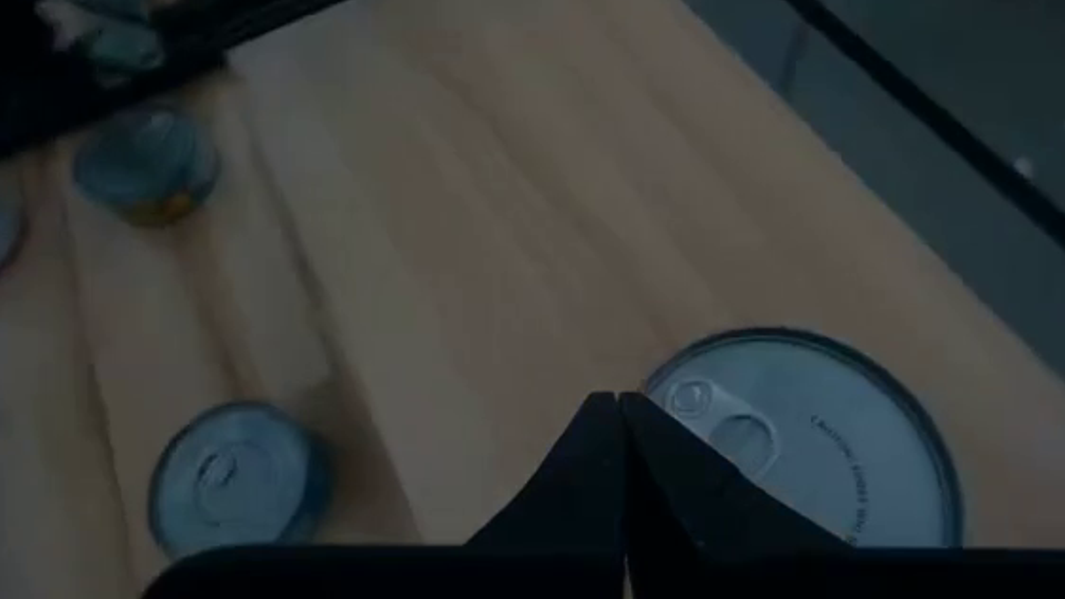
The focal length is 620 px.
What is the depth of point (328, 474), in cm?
33.9
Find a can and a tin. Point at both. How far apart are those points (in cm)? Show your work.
Can: pixel (239, 488), depth ≈ 31.4 cm
Tin: pixel (146, 165), depth ≈ 42.1 cm
Gap across the image ≈ 22.7 cm
Depth gap = 42.1 - 31.4 = 10.7 cm
Distance = sqrt(gap across the image^2 + depth gap^2) = sqrt(22.7^2 + 10.7^2) = 25.1 cm
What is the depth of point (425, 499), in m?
0.19
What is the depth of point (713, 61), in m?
0.27
